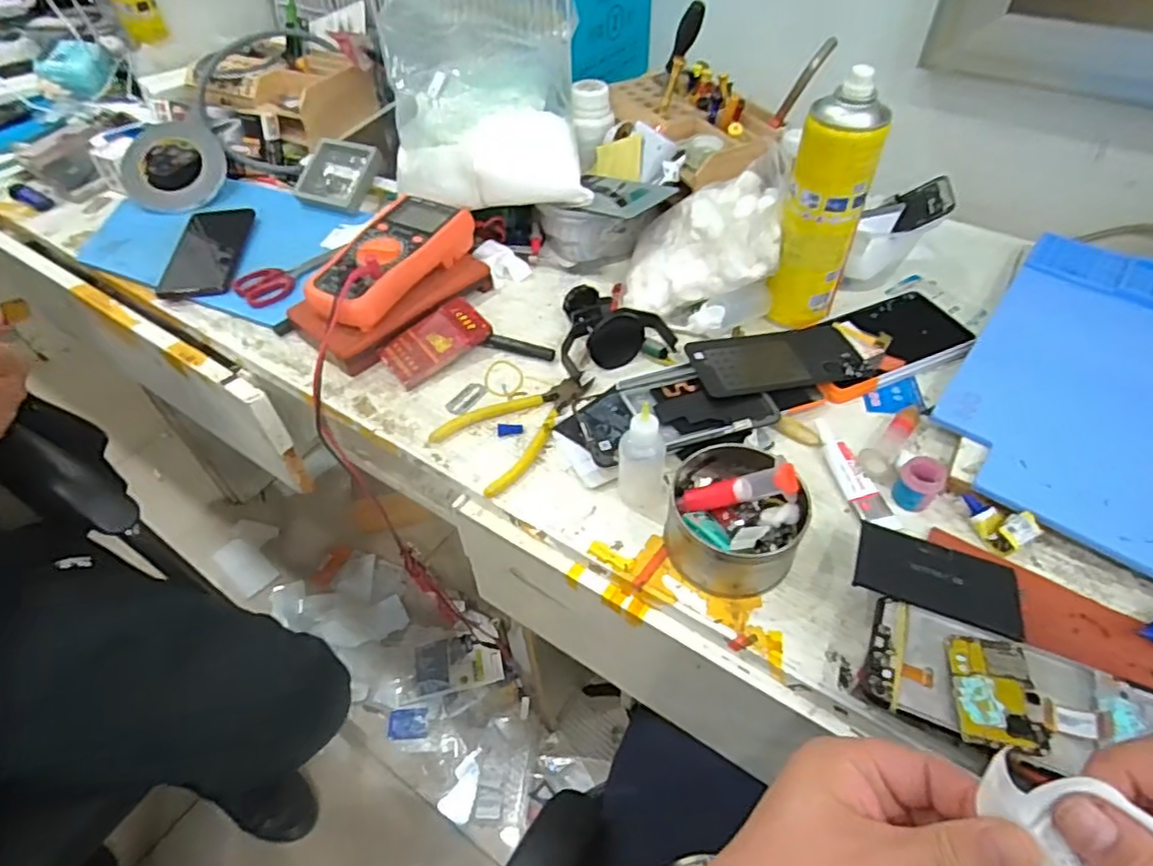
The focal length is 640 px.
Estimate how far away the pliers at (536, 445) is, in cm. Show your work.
Edges: (592, 380), (483, 490)
Physical size across the view ≈ 13.8 cm
Size in pixels = √((592 - 483)² + (490 - 380)²) = 155 px
Depth = focal length · physical size / size in pixels = 640 · 13.8 / 155 = 57.0 cm
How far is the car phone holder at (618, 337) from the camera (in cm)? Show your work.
Edges: (561, 343), (677, 343)
Physical size across the view ≈ 11.1 cm
Size in pixels = 677 - 561 = 116 px
Depth = focal length · physical size / size in pixels = 640 · 11.1 / 116 = 61.2 cm
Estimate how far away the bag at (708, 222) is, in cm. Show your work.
Edges: (624, 297), (786, 197)
Physical size across the view ≈ 18.8 cm
Size in pixels = √((786 - 624)² + (297 - 197)²) = 190 px
Depth = focal length · physical size / size in pixels = 640 · 18.8 / 190 = 63.3 cm
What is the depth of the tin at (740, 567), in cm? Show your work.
Edges: (734, 444), (734, 598)
Physical size across the view ≈ 11.1 cm
Size in pixels = 598 - 444 = 154 px
Depth = focal length · physical size / size in pixels = 640 · 11.1 / 154 = 46.1 cm
